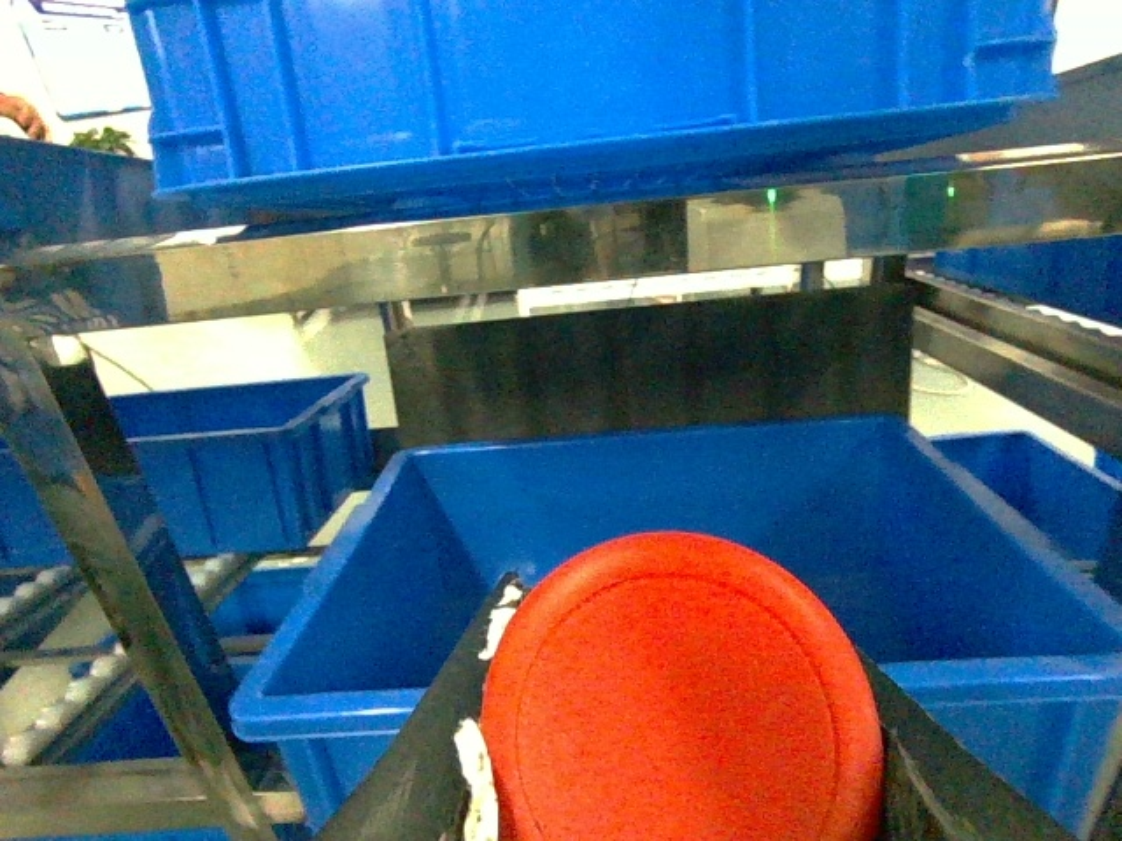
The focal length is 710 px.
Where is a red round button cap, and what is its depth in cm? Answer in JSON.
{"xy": [682, 692], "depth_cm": 6.7}
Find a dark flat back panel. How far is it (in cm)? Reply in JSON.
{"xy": [651, 367], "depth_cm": 62.4}
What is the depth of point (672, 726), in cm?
6.7
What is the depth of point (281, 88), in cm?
30.6
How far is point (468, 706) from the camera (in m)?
0.06
